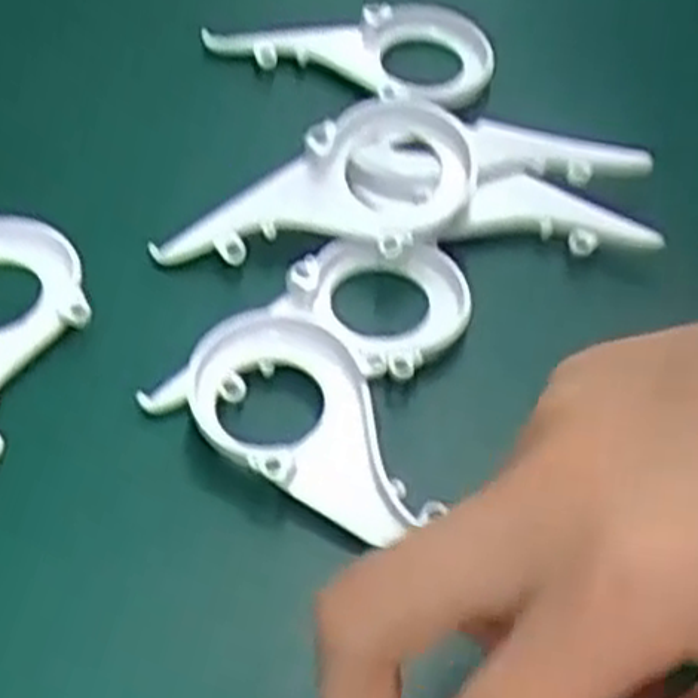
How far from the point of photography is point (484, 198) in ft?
1.114

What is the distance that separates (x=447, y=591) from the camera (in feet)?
0.618

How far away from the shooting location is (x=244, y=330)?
0.977 feet

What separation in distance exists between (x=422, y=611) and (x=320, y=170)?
0.174 metres

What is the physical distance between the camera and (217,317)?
1.097 feet

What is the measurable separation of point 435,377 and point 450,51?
0.149m

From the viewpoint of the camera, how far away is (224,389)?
11.67 inches

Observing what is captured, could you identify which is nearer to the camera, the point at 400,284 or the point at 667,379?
the point at 667,379

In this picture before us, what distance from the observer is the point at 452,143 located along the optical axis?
33.8 centimetres

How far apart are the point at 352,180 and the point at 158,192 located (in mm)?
391

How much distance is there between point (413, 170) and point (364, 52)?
0.071 metres

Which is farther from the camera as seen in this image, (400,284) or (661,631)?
(400,284)

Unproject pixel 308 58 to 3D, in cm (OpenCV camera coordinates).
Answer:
(-1.4, -9.8, 38.8)

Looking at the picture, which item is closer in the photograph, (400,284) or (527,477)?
(527,477)

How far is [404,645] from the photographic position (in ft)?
0.634

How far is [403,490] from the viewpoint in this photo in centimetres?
27.4

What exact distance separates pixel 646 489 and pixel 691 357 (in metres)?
0.039

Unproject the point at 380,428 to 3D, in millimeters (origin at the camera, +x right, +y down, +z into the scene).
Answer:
(8, 21, 291)

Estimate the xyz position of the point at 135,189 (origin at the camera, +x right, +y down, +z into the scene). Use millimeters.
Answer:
(-136, -101, 724)

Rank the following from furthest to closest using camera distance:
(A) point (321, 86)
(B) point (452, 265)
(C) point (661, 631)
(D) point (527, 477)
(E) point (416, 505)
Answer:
(A) point (321, 86)
(B) point (452, 265)
(E) point (416, 505)
(D) point (527, 477)
(C) point (661, 631)

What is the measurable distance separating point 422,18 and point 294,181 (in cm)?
10.6

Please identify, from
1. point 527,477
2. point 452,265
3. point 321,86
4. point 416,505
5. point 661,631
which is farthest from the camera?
point 321,86

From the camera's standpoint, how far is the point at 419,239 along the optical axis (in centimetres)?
32.5
